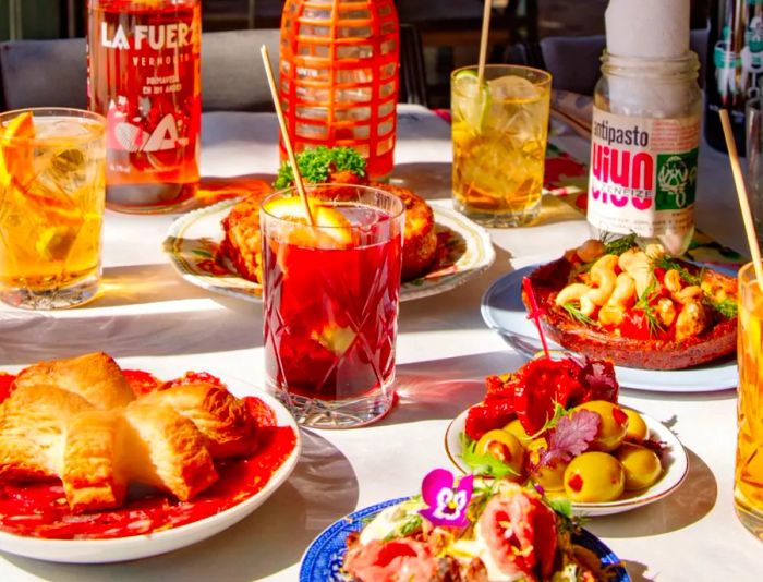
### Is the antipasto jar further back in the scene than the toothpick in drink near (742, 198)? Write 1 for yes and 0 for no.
1

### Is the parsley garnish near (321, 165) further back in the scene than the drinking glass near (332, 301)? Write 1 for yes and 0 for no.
1

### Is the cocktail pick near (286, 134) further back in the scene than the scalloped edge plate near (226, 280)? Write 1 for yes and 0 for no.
0

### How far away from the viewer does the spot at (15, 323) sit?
approx. 109.1 centimetres

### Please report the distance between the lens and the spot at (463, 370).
approx. 105.0 centimetres

